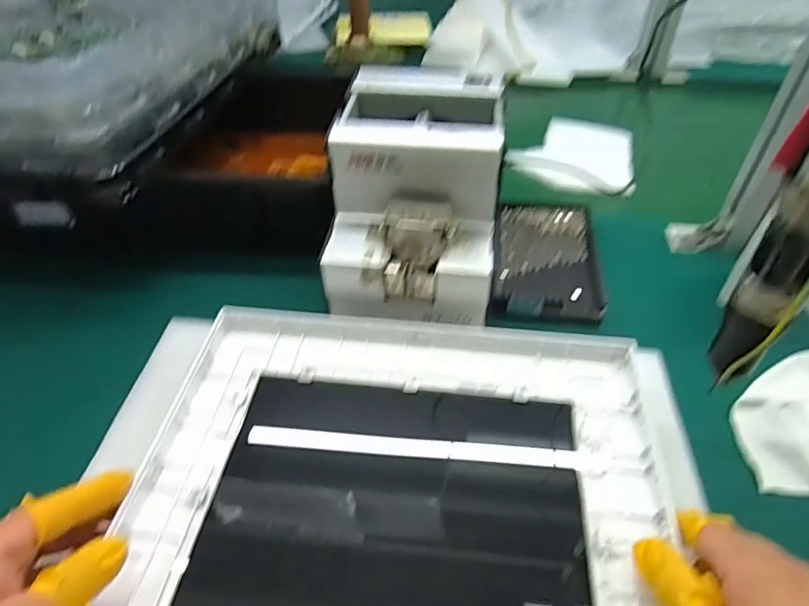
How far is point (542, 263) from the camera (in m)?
0.47
